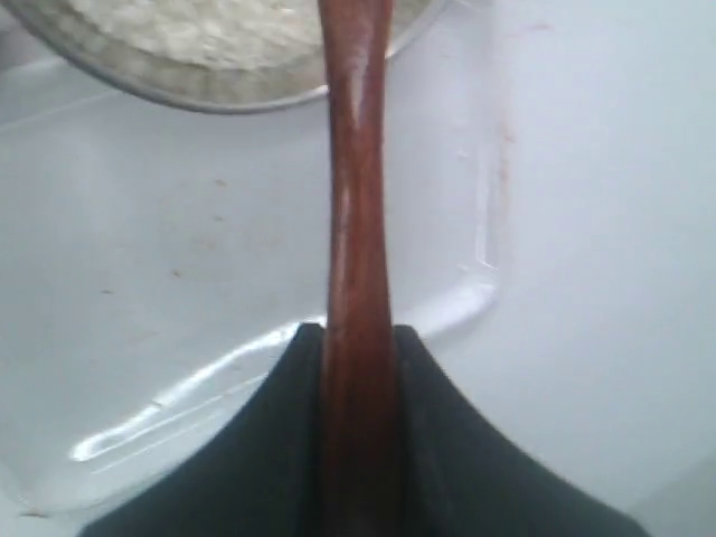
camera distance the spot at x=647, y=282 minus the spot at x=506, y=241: 0.064 meters
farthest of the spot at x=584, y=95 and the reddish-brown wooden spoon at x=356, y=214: the spot at x=584, y=95
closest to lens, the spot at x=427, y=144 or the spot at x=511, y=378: the spot at x=427, y=144
